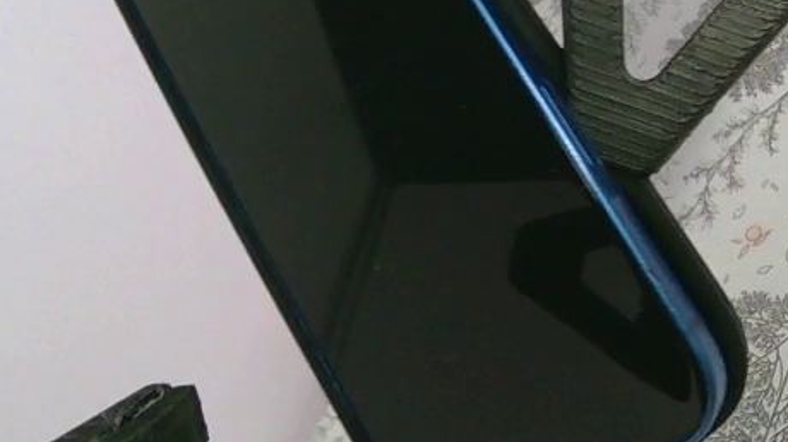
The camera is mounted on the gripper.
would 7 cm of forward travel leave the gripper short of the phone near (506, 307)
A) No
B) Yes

A)

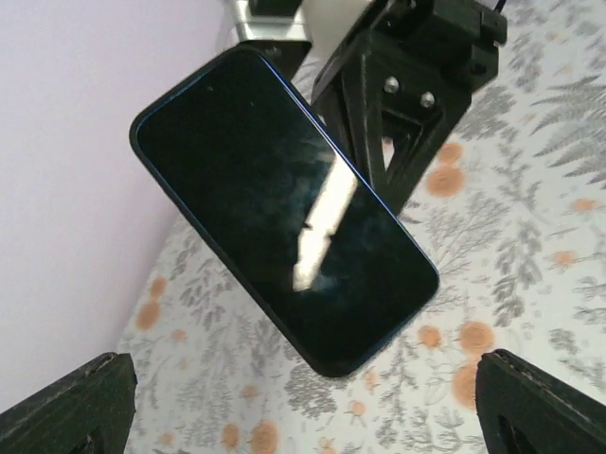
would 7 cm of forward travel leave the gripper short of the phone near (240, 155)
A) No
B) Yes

B)

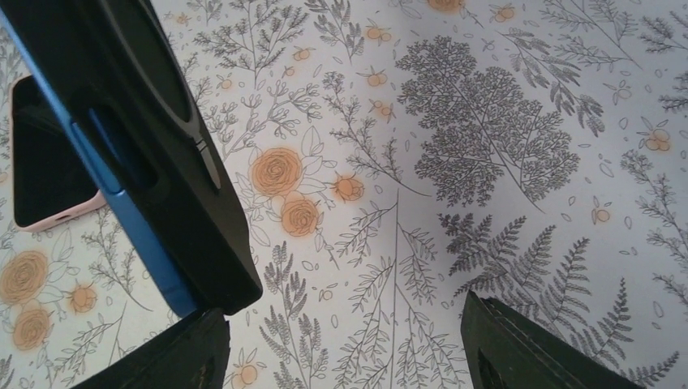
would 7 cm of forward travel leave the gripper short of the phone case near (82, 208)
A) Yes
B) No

A)

